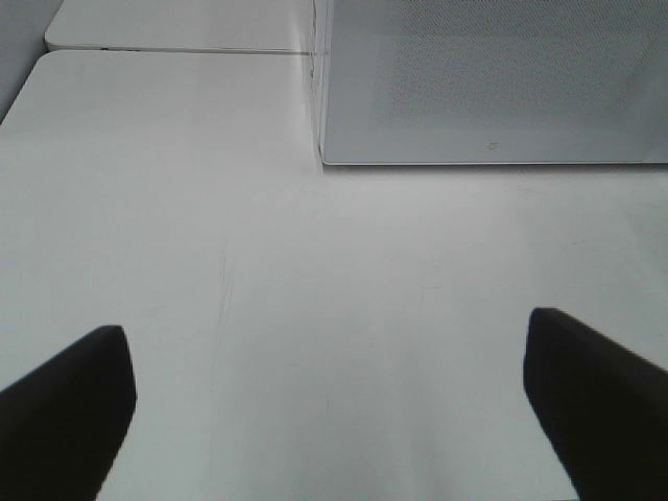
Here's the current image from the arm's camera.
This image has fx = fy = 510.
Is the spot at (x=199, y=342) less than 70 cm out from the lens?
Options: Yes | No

Yes

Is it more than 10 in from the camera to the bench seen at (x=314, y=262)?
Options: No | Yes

Yes

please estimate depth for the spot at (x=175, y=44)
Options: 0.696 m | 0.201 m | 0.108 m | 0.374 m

0.696 m

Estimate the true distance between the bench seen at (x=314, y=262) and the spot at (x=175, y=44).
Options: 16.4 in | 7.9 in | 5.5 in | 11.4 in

16.4 in

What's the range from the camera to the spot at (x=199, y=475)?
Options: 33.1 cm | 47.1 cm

33.1 cm

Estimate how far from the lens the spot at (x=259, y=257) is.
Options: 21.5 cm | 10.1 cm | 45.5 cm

45.5 cm

